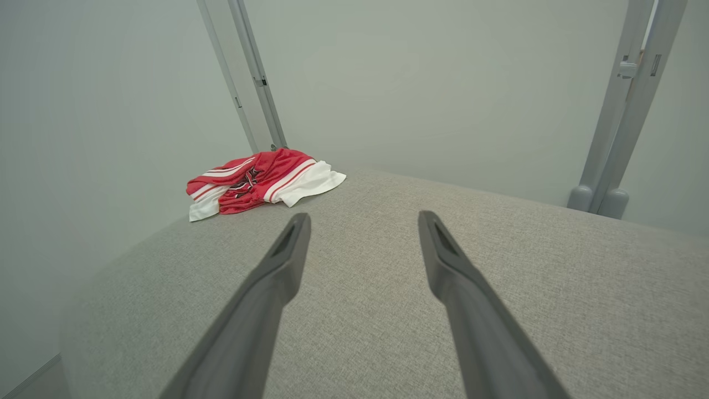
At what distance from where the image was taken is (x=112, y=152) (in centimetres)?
62.2

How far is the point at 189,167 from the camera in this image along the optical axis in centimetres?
78.0

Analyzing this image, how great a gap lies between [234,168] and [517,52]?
0.561 m

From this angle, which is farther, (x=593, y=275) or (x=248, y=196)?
(x=248, y=196)

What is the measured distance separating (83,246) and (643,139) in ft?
3.811

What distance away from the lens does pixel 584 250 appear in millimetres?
263

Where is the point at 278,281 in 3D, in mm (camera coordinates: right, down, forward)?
(-22, 25, 80)

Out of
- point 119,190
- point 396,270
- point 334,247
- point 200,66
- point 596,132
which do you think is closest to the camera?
point 396,270

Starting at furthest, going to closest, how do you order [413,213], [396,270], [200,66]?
[200,66]
[413,213]
[396,270]

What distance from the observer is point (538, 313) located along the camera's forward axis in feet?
0.697

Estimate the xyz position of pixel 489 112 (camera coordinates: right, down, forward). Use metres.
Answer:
(0.297, -0.185, 0.589)

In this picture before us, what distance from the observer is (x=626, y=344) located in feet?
0.594

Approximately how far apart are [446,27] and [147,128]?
0.745 meters

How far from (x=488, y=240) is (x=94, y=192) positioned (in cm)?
80.3

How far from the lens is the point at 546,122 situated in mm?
535

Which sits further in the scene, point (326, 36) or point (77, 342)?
point (326, 36)

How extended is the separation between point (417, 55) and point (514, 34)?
7.74 inches

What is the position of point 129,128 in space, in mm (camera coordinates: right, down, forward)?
(-543, -168, 644)

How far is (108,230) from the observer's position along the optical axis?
2.081ft

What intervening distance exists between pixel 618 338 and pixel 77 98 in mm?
920

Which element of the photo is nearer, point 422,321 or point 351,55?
point 422,321

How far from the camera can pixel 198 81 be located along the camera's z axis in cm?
76.6

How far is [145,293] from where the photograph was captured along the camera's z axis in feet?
1.063
